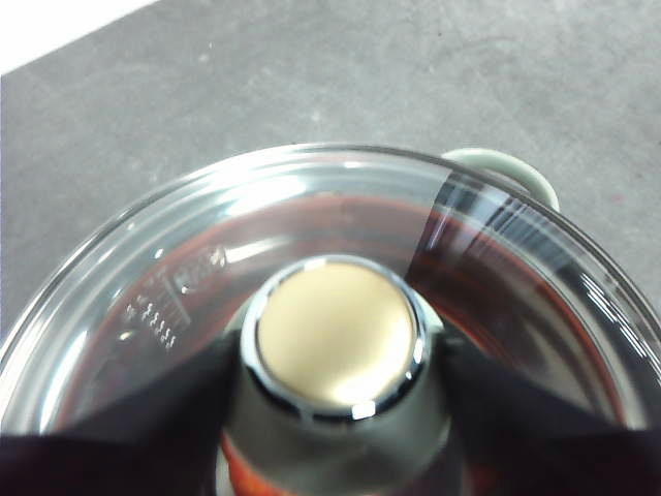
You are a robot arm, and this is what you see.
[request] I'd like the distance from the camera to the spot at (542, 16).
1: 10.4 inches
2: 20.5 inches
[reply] 2
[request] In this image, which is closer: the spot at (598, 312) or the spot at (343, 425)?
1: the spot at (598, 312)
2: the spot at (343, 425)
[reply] 2
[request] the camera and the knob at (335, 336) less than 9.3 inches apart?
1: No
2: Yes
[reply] 2
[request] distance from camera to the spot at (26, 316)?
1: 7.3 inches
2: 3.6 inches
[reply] 1
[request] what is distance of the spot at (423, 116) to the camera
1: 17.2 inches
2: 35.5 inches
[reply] 1
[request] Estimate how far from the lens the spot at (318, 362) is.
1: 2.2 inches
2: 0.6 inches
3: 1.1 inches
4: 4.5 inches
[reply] 4
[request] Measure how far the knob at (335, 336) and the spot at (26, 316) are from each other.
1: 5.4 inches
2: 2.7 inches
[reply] 1
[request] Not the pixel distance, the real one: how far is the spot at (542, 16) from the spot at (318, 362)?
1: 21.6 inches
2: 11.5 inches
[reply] 1
